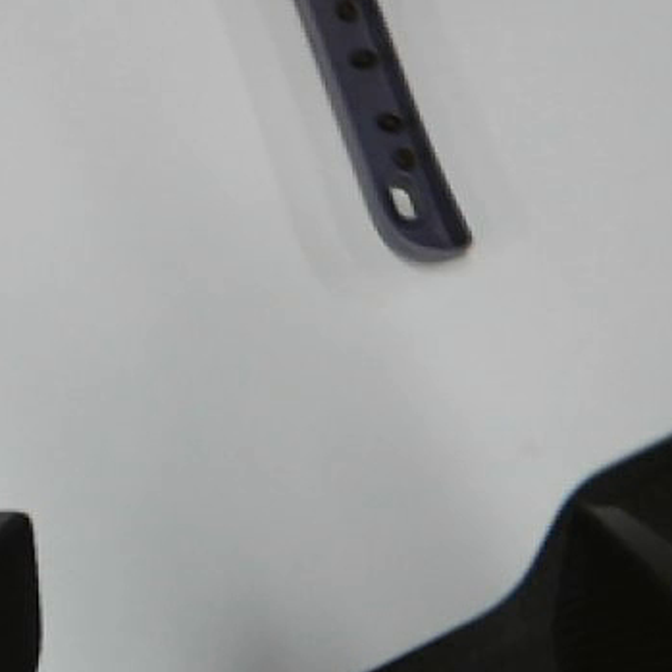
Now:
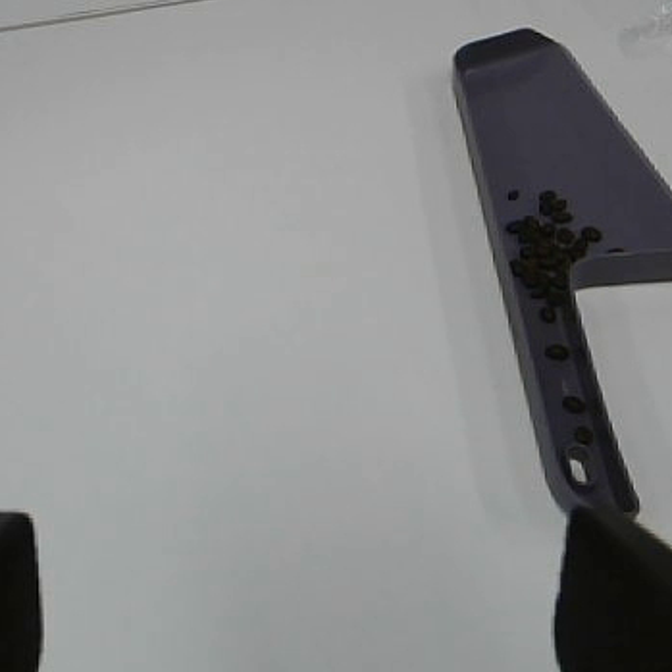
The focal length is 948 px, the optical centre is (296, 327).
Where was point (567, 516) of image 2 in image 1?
[399, 260]
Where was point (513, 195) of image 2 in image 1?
out of view
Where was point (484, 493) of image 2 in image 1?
[304, 247]
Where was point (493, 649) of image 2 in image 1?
[339, 419]
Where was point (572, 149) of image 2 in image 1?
out of view
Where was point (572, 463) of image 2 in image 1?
[396, 194]
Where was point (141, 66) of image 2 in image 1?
out of view
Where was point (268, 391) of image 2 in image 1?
[31, 170]
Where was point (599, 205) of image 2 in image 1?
out of view
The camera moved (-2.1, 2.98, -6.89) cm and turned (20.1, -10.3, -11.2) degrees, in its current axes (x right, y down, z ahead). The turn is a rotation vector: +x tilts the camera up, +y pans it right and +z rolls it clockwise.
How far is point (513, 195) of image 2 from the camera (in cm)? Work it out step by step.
Same point in image 1: out of view, so can't triangulate
Depth ≈ 53.8 cm
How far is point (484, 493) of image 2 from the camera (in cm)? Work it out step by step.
Same point in image 1: (304, 247)
Lens distortion: small
Corrected for the turn = (304, 247) rotated by (-20.1, 10.3, 11.2) degrees = (463, 607)
Disparity in y = 607 − 493 = 114 px
Pixels from centre = 607 − 327 = 280 px
Depth = (focal length × move down − pixels from centre × move ahead) ÷ disparity = (948 × 2.98 − 280 × (-6.89)) ÷ 114 = (2825.04 − (-1929.2)) ÷ 114 = 4754.24 ÷ 114 = 41.7 cm
